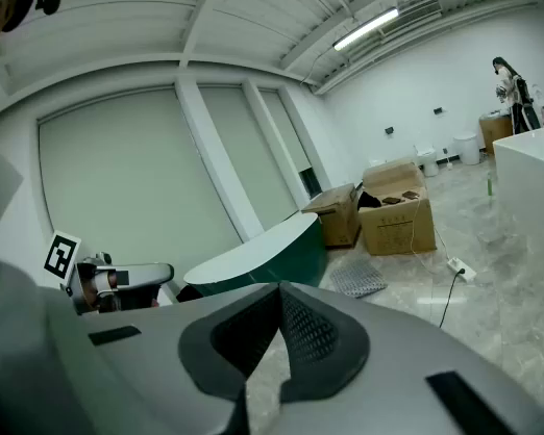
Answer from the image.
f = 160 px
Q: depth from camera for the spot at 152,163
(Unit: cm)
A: 120.7
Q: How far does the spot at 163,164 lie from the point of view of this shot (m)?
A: 1.267
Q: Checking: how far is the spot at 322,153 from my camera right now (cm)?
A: 252.8
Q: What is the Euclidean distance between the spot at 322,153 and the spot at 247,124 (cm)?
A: 138.0
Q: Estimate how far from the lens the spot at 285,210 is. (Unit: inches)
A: 81.6
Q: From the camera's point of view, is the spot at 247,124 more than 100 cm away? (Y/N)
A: Y
